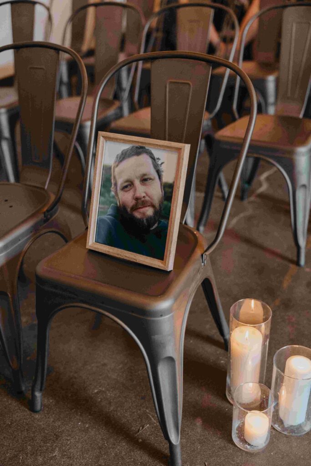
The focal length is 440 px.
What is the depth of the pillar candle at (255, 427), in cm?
100.2
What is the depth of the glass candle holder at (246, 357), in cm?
109.0
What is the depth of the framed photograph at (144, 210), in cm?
97.3
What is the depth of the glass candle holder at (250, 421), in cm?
102.6
